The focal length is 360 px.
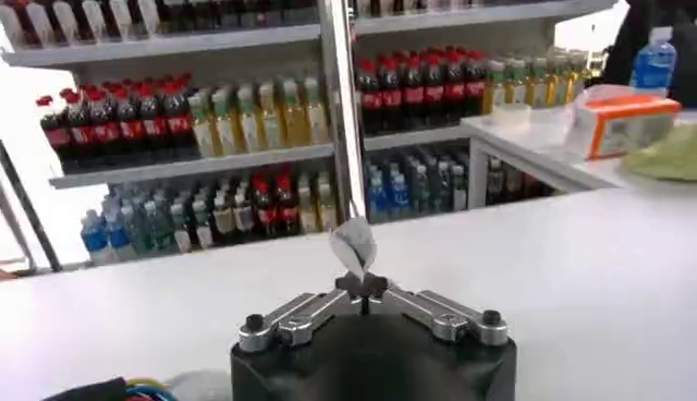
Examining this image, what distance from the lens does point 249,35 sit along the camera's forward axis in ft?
3.445

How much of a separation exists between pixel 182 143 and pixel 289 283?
0.968 meters

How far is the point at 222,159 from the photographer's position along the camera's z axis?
114.4 cm

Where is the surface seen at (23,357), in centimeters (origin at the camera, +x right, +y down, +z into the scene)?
(-28.4, 13.0, 30.9)

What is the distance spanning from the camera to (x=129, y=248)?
1.233 meters

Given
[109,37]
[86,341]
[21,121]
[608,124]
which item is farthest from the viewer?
[21,121]

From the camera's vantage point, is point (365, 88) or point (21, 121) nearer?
point (365, 88)

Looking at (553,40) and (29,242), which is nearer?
(553,40)

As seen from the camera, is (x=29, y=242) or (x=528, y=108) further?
(x=29, y=242)

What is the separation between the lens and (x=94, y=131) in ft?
3.587

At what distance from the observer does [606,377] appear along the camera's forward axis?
24.5 centimetres

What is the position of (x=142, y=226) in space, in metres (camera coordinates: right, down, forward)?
(-0.712, 0.064, 1.210)

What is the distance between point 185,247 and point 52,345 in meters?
0.972

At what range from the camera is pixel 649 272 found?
34.3 centimetres

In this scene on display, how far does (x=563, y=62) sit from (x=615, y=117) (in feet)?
2.436

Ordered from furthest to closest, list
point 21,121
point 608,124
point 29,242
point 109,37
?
1. point 29,242
2. point 21,121
3. point 109,37
4. point 608,124

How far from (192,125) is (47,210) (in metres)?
0.832

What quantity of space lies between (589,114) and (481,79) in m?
0.632

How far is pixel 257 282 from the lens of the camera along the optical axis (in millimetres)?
382

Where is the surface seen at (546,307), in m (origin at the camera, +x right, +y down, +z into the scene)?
(0.169, 0.088, 0.312)

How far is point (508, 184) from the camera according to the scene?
1.326 meters

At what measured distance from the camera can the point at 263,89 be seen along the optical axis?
44.70 inches

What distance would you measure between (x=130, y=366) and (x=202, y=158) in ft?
3.188
